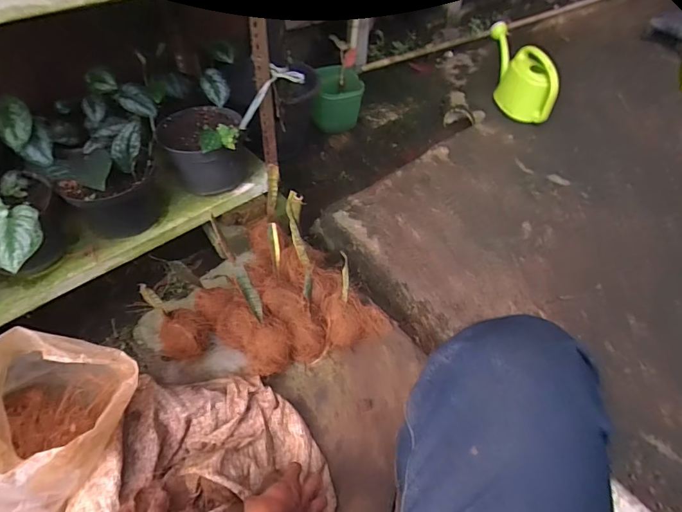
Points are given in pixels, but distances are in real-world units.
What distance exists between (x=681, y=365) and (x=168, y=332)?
99.9cm

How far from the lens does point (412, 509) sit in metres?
0.361

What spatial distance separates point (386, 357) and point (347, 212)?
1.400ft

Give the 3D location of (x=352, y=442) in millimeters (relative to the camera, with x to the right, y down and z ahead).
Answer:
(21, 341, 756)

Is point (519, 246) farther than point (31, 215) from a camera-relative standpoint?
Yes

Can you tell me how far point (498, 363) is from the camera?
316 millimetres

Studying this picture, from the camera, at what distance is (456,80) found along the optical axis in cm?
158.0

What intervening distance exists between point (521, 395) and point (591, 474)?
0.086 metres

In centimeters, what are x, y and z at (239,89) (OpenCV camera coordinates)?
(-25.2, -41.4, 102.8)

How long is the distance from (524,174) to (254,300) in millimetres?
926

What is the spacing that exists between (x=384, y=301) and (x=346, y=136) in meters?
0.621

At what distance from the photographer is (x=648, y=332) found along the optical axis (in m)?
0.890

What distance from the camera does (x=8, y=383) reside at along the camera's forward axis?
23.75 inches

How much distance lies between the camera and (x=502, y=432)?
12.18 inches

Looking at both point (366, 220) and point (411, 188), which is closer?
point (366, 220)

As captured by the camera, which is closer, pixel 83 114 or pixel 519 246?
pixel 83 114

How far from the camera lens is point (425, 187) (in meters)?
1.216

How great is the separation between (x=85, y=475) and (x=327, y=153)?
1.054 m

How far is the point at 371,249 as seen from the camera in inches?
41.31

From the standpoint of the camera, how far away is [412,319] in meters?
1.013

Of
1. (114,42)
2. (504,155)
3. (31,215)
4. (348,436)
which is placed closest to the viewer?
(31,215)

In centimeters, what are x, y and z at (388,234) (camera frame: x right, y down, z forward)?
(12.6, -5.7, 109.3)

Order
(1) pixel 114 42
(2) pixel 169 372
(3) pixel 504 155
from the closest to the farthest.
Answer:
(2) pixel 169 372, (1) pixel 114 42, (3) pixel 504 155
